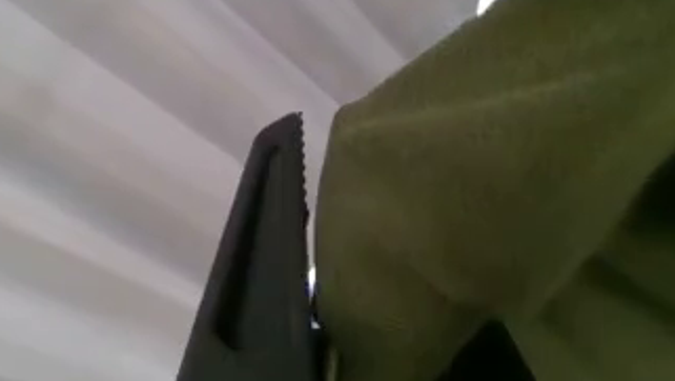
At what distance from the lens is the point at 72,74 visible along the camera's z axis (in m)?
1.017

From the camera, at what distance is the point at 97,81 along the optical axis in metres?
1.048

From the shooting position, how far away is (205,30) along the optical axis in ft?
3.785

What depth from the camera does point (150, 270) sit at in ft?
4.028

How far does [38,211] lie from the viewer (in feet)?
3.444

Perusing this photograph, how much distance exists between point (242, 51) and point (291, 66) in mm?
117

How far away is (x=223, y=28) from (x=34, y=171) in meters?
0.406

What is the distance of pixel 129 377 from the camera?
1.266 meters

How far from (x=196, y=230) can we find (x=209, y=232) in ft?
0.090

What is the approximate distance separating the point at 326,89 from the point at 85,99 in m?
0.507

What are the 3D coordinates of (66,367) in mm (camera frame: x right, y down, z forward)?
(-477, 311, 1165)

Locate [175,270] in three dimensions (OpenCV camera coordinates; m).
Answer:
(-0.306, 0.151, 1.267)

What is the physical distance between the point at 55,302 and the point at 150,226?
206mm

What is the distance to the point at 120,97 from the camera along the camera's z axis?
108.6 centimetres

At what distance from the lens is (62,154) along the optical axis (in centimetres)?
104.8

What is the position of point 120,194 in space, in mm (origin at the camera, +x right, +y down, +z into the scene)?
(-373, 8, 1142)

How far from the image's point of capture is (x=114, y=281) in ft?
3.883
